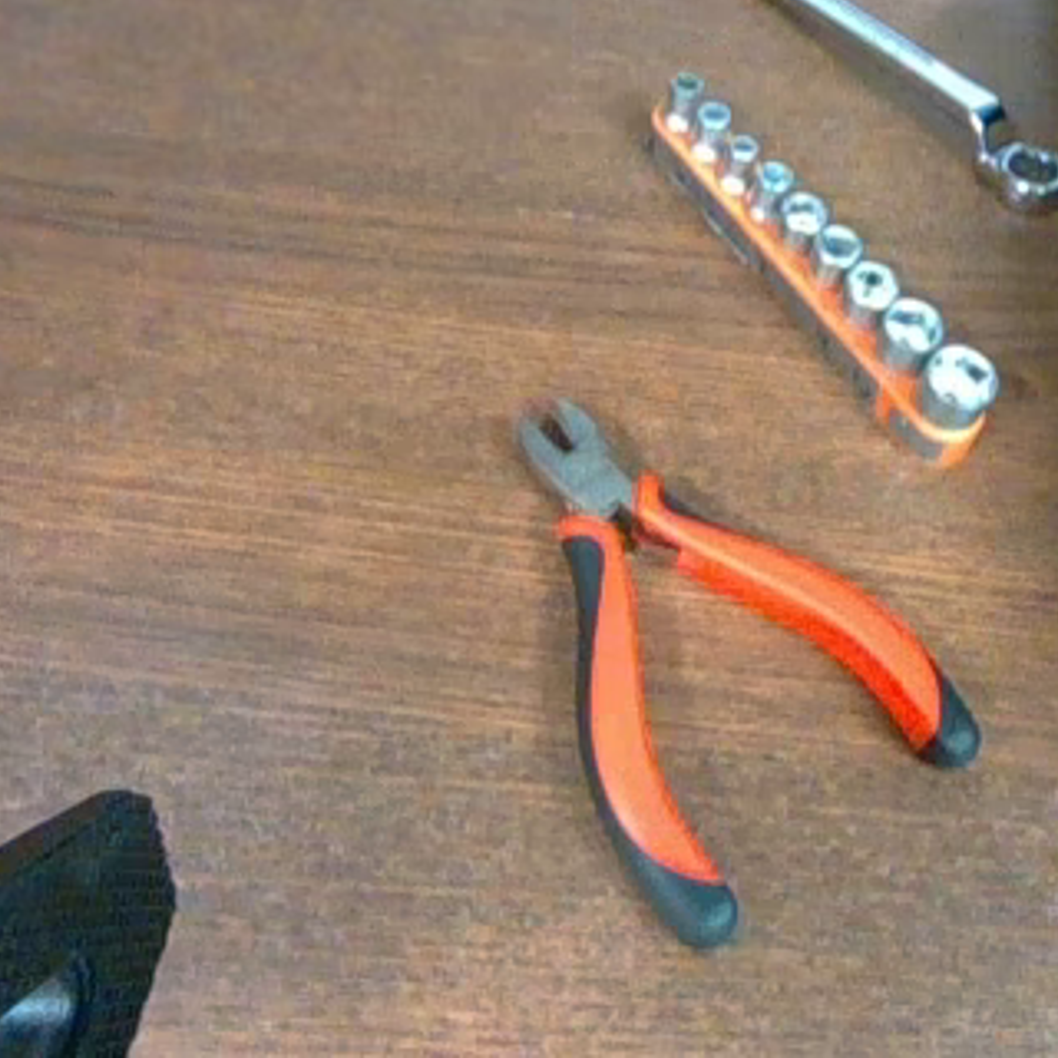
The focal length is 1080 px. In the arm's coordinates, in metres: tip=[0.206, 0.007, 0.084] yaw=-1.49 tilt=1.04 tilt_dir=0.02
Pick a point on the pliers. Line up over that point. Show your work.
Pliers: pixel (623, 510)
Where the gripper would land: (608, 993)
Offset right in the picture ≈ -0.002 m
Offset up in the picture ≈ 0.086 m
Picture right, in the arm's axes = (cos(yaw), sin(yaw)) = (cos(-1.49), sin(-1.49)) = (0.081, -0.997)
Picture up, in the arm's axes = (-sin(yaw), cos(yaw)) = (0.997, 0.081)
Move = offset right × picture right + offset up × picture up = -0.002 × (0.081, -0.997) + 0.086 × (0.997, 0.081) = (0.086, 0.009) m
New position = tip + move = (0.206, 0.007) + (0.086, 0.009) = (0.292, 0.016) m
Distance to move = √(0.086² + 0.009²) = 0.086 m
Lined up before moving (within 0.02 m)? 0.086 ≥ 0.02, so no
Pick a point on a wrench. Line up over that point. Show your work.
Wrench: pixel (1026, 176)
Where the gripper would land: (608, 993)
Offset right in the picture ≈ 0.103 m
Offset up in the picture ≈ 0.200 m
Picture right, in the arm's axes = (cos(yaw), sin(yaw)) = (cos(-1.49), sin(-1.49)) = (0.081, -0.997)
Picture up, in the arm's axes = (-sin(yaw), cos(yaw)) = (0.997, 0.081)
Move = offset right × picture right + offset up × picture up = 0.103 × (0.081, -0.997) + 0.200 × (0.997, 0.081) = (0.208, -0.086) m
New position = tip + move = (0.206, 0.007) + (0.208, -0.086) = (0.414, -0.079) m
Distance to move = √(0.208² + (-0.086)²) = 0.225 m
Lined up before moving (within 0.02 m)? 0.225 ≥ 0.02, so no
